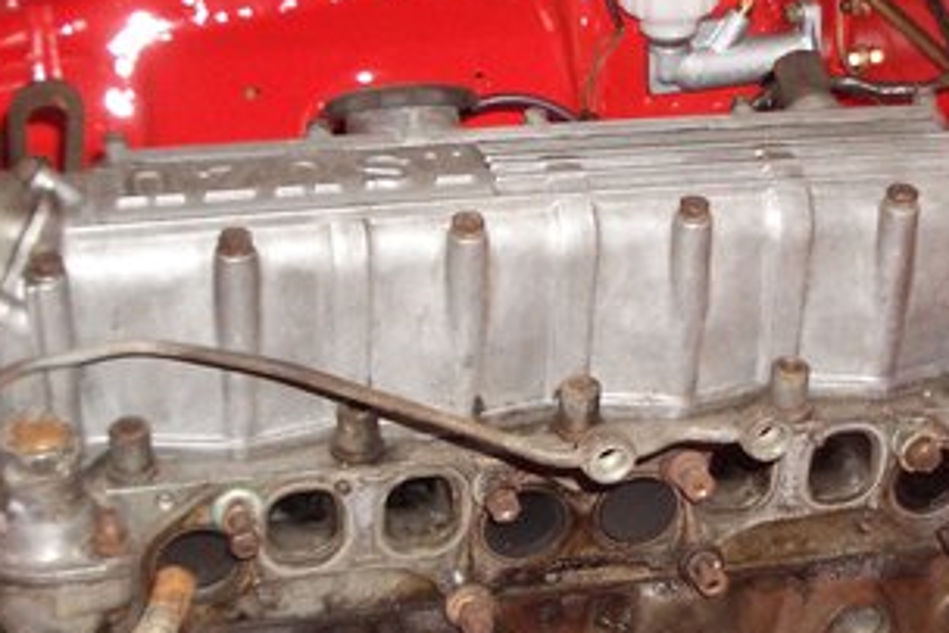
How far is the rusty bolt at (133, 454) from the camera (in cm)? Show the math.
Endpoints: (130, 416), (130, 484)
Actual span ≈ 2.8 cm
Span in pixels = 484 - 416 = 68 px
Focal length ≈ 2020 px
Distance from the camera = focal length × actual span / span in pixels = 2020 × 2.8 / 68 = 83.2 cm
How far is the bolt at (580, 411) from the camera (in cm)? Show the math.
Endpoints: (576, 374), (576, 441)
Actual span ≈ 2.8 cm
Span in pixels = 441 - 374 = 67 px
Distance from the camera = focal length × actual span / span in pixels = 2020 × 2.8 / 67 = 84.4 cm
